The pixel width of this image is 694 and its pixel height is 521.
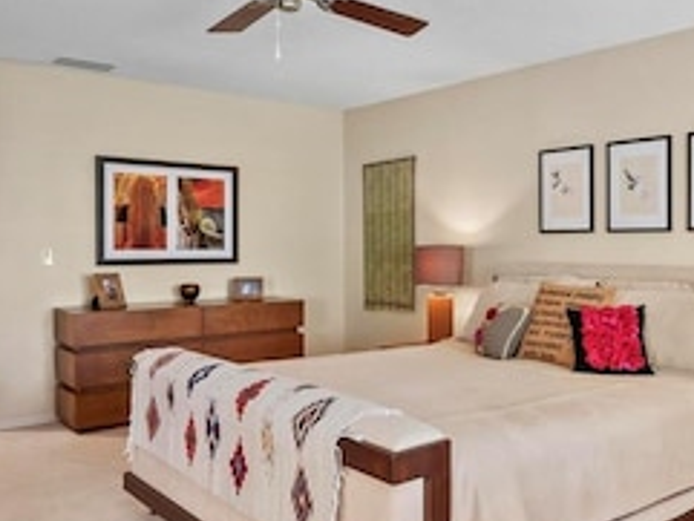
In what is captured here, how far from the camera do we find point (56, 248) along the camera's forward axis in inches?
233

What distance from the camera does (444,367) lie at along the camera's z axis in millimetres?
3902

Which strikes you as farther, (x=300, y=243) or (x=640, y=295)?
(x=300, y=243)

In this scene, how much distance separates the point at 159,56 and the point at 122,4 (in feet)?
3.92

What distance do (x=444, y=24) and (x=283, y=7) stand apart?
4.72 feet

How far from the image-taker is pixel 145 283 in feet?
20.6

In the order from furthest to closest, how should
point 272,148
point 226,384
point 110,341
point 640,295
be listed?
1. point 272,148
2. point 110,341
3. point 640,295
4. point 226,384

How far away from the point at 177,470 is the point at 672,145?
3.11 meters

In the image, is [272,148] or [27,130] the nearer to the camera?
[27,130]

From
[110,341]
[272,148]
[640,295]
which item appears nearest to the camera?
[640,295]

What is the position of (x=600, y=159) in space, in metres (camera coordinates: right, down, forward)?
(1.64, -0.65, 4.57)

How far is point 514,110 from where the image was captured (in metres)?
5.22

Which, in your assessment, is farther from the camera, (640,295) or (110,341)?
(110,341)

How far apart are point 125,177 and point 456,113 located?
258 cm

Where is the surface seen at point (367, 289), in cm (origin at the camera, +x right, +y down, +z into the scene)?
(25, 24, 692)

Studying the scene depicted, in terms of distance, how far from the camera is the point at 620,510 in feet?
9.00

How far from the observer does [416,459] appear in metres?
2.12

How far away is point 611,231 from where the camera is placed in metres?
4.53

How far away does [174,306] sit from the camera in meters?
6.05

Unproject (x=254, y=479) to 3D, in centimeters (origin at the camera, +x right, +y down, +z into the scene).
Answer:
(-29, 75, 279)

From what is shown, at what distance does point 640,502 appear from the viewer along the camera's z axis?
282cm

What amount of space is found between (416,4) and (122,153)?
3.10 m

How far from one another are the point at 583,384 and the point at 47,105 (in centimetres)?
433
